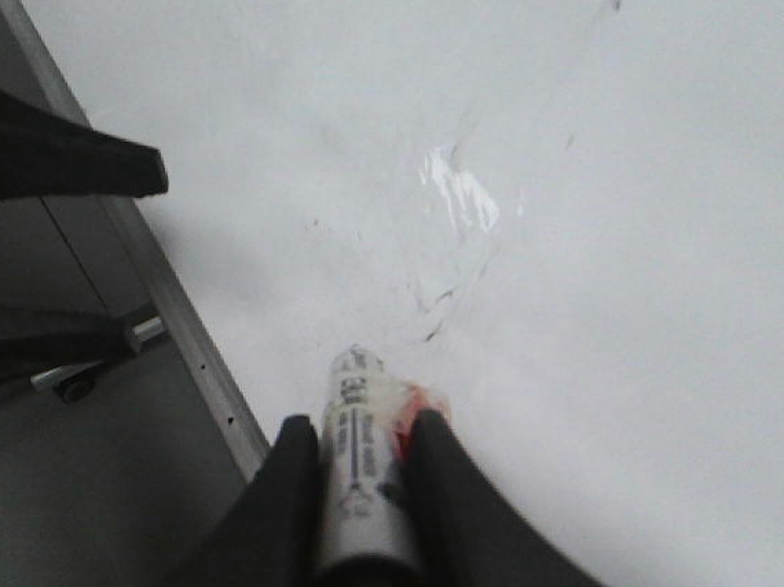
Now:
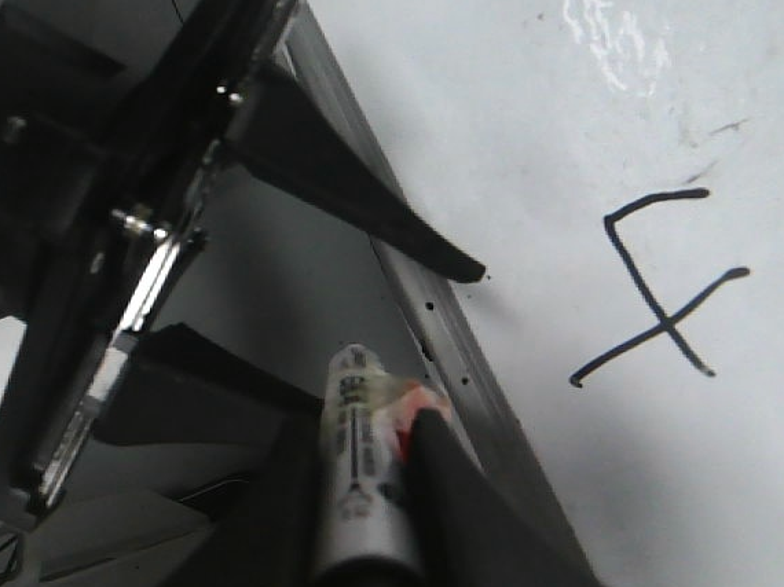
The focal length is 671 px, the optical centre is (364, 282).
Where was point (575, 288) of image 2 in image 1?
hidden
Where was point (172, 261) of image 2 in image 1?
moved
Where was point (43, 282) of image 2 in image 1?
moved
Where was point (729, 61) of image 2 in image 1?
[439, 246]
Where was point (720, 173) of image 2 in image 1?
[446, 329]
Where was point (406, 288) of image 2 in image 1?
[237, 456]
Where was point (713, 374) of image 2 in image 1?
hidden
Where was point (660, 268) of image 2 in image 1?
hidden
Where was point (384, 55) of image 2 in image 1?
[208, 258]
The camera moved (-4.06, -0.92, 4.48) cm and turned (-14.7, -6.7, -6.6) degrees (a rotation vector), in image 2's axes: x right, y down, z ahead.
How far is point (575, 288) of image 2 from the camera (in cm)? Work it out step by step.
Same point in image 1: hidden, so can't triangulate
Depth ≈ 22.2 cm
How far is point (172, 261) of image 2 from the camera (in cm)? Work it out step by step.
Same point in image 1: it moved, so can't triangulate
Depth ≈ 16.3 cm
